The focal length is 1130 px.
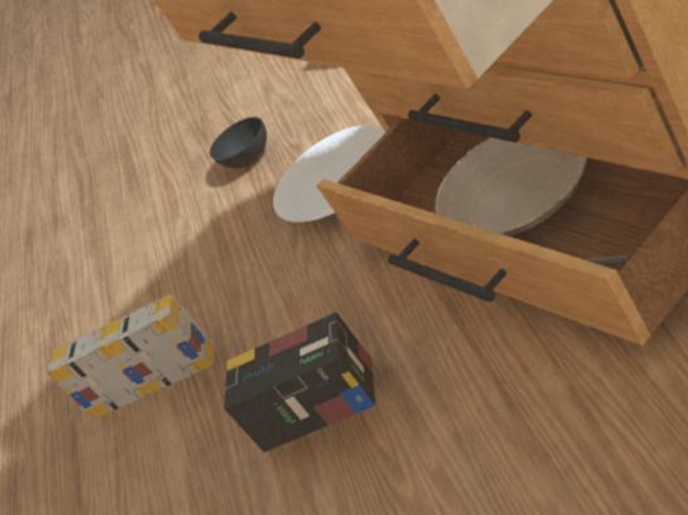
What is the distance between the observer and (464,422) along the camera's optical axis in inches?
40.65

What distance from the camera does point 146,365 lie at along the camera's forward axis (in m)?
1.29

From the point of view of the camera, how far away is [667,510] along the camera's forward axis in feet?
2.82

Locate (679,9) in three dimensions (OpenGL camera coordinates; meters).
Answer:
(0.257, 0.190, -0.861)

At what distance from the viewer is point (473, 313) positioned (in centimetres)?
113.2

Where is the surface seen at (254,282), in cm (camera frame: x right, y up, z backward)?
(-10.7, -3.1, -137.4)

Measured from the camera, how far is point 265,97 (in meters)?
1.72

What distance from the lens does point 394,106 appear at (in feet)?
4.01

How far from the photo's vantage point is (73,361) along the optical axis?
1.28 meters

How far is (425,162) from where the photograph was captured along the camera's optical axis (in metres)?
1.33

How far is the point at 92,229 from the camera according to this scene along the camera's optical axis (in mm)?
1701

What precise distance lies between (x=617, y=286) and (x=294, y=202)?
593mm

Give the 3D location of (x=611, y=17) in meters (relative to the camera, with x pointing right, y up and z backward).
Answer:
(0.202, 0.182, -0.852)
